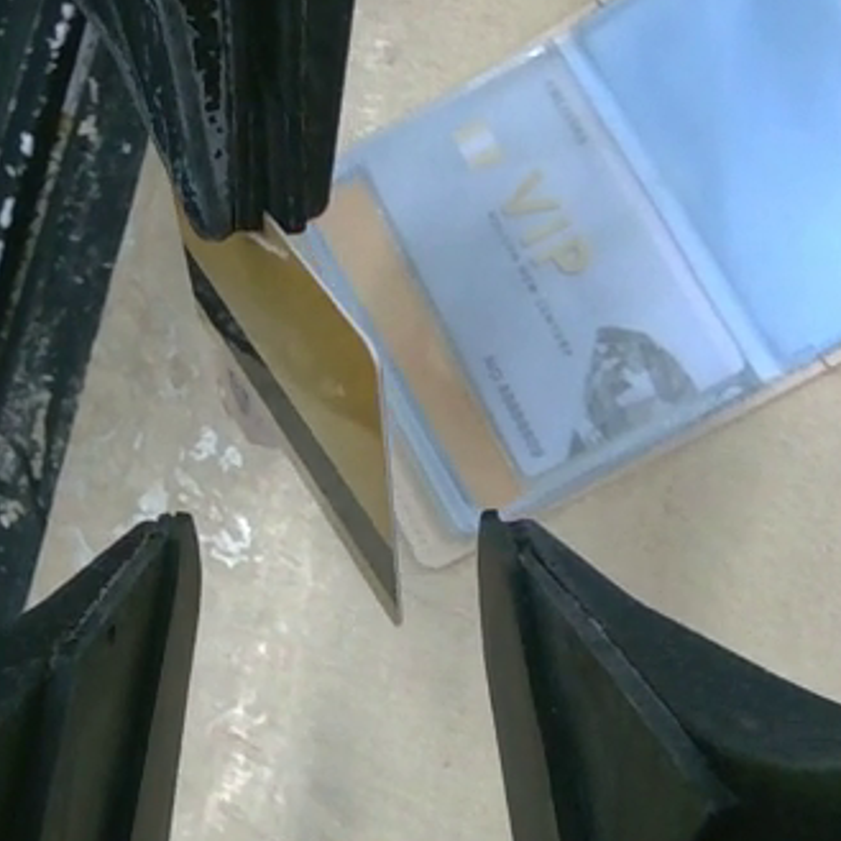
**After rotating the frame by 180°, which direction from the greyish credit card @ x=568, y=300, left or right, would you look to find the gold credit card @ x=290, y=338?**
right

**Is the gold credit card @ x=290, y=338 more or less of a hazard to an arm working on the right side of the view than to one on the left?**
less

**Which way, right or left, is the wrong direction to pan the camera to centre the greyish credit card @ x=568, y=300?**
left

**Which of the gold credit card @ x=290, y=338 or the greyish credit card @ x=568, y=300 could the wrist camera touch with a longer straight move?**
the greyish credit card

